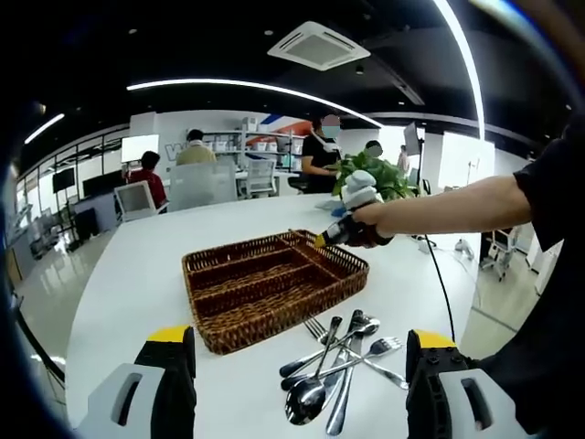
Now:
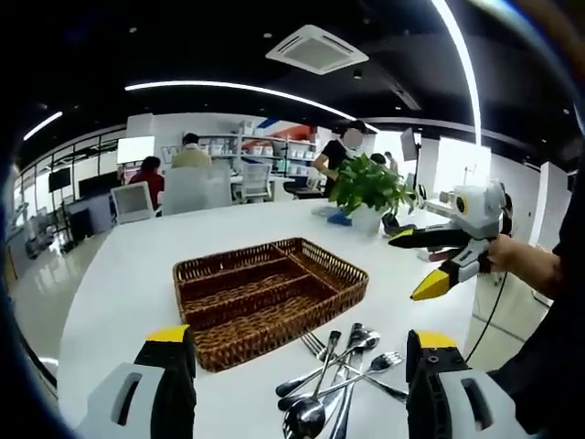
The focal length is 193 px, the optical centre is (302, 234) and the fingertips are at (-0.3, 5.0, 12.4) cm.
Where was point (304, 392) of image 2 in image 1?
[306, 373]
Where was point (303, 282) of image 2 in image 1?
[306, 270]
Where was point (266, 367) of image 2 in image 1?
[271, 348]
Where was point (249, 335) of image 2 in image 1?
[256, 318]
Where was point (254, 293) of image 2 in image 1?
[260, 280]
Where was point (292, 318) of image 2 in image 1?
[296, 303]
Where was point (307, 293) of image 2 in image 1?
[310, 281]
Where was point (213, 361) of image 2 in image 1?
[221, 343]
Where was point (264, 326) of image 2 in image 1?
[269, 311]
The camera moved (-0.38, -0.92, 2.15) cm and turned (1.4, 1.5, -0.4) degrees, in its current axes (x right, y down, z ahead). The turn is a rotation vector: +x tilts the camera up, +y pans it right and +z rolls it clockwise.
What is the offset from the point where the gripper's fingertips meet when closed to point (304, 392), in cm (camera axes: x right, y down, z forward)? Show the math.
Same point in image 1: (306, 373)
Lens distortion: too large to triangulate
Depth ≈ 18.5 cm
Right of the camera ≈ 0.2 cm
Down from the camera ≈ 20.0 cm
Offset = (right, down, depth) - fingertips = (0.2, 20.0, 18.5) - (-0.3, 5.0, 12.4) = (0.5, 15.0, 6.1) cm
Between the fingers? no
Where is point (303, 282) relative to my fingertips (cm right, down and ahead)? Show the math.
Same point in image 1: (306, 270)
Lens distortion: small
With the camera's turn undone = (306, 270) rotated by (-1.4, -1.5, 0.4) degrees = (301, 275)
Parallax in y = 275 - 282 = -7 px, too small to triangulate
Depth ≈ 37.3 cm
Right of the camera = (x - centre x) × depth / focal length = (303 - 302) × 37.3 / 193 = 0.2 cm
Down from the camera = (y - centre y) × depth / focal length = (282 - 234) × 37.3 / 193 = 9.3 cm
Offset = (right, down, depth) - fingertips = (0.2, 9.3, 37.3) - (-0.3, 5.0, 12.4) = (0.5, 4.3, 24.9) cm
Between the fingers? no
